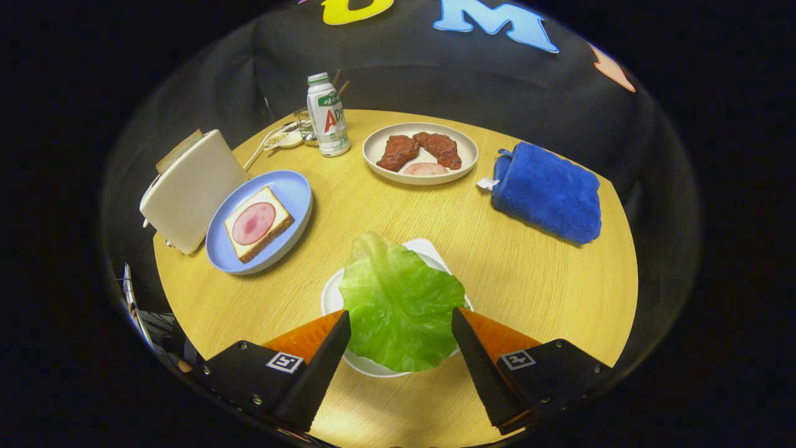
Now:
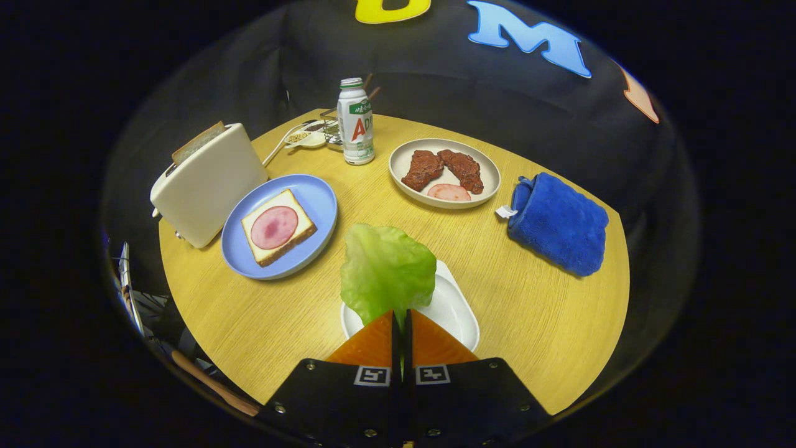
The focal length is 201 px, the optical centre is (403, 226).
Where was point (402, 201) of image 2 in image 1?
[378, 183]
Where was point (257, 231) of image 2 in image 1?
[238, 228]
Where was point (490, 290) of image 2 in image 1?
[480, 265]
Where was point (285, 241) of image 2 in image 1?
[263, 234]
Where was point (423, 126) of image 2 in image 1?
[398, 114]
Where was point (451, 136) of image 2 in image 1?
[425, 120]
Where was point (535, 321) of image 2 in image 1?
[536, 296]
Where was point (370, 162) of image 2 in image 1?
[346, 152]
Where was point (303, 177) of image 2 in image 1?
[280, 172]
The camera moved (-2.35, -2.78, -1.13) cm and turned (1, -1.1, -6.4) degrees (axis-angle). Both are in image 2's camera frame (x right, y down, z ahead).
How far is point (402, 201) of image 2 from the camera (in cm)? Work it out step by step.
In image 1: (378, 183)
Lens distortion: too large to triangulate
Depth ~ 31.8 cm
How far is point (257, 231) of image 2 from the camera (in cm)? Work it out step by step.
In image 1: (238, 228)
Lens distortion: too large to triangulate
Depth ~ 23.2 cm
